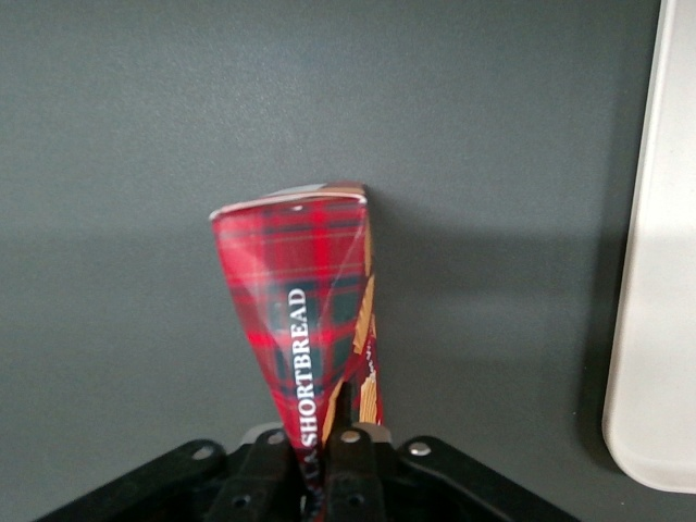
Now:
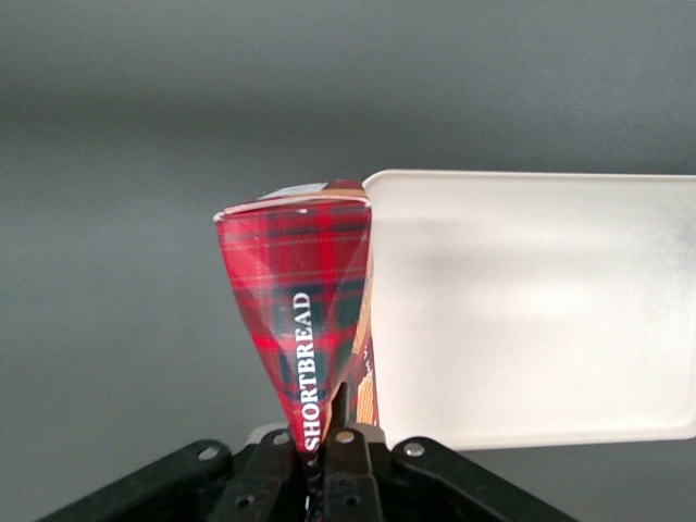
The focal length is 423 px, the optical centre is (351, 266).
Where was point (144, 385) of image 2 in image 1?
[236, 333]
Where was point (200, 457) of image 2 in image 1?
on the gripper
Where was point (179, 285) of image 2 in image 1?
[306, 150]
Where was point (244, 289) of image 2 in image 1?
moved
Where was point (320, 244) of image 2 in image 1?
moved
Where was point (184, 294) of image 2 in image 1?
[313, 167]
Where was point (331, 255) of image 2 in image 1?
moved
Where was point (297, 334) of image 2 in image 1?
moved
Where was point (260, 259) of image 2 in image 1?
moved
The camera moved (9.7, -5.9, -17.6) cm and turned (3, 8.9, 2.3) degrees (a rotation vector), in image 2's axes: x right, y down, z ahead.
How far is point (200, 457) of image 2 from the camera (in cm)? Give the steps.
Same point in image 1: it moves with the camera, so can't triangulate
Depth by eye ≈ 10.6 cm
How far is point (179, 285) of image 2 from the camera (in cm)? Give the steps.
Same point in image 1: (306, 150)
Lens distortion: small
With the camera's turn undone = (306, 150) rotated by (-3, -8.9, -2.3) degrees = (235, 174)
Parallax in y = 174 - 285 = -111 px
Pixels from centre = 174 - 266 = -92 px
Depth = (focal length · move down - pixels from centre · move ahead) / parallax = (423 · (-5.9) - (-92) · (-17.6)) / (-111) = (-2495.7 - 1619.2) / (-111) = -4114.9 / (-111) = 37.1 cm
